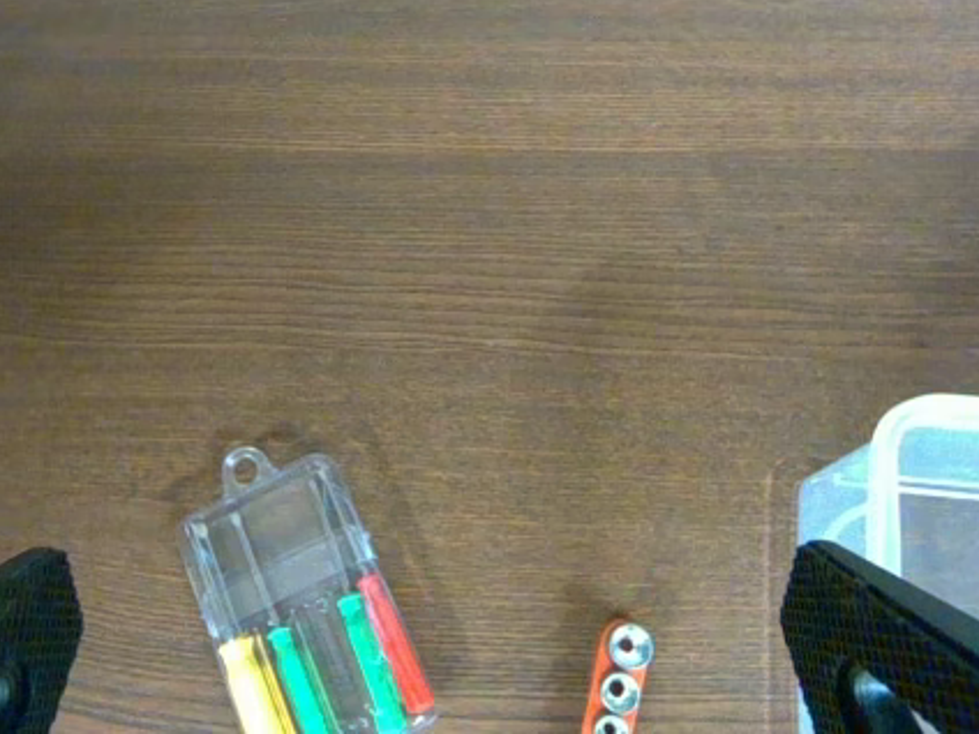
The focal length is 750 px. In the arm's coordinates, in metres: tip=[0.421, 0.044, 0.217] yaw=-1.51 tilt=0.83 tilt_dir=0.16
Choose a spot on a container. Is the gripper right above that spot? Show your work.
Container: at (319, 656)
Going straight down, the gripper lands at: (492, 601)
Offset right in the image ≈ -0.069 m
Offset up in the image ≈ -0.022 m
Image right, in the arm's axes = (cos(yaw), sin(yaw)) = (cos(-1.51), sin(-1.51)) = (0.061, -0.998)
Image up, in the arm's axes = (-sin(yaw), cos(yaw)) = (0.998, 0.061)
Move = offset right × image right + offset up × image up = -0.069 × (0.061, -0.998) + (-0.022) × (0.998, 0.061) = (-0.026, 0.068) m
New position = tip + move = (0.421, 0.044) + (-0.026, 0.068) = (0.395, 0.112) m
Length of the move = √((-0.026)² + 0.068²) = 0.073 m
Lined up (within 0.02 m)? 0.073 ≥ 0.02, so no
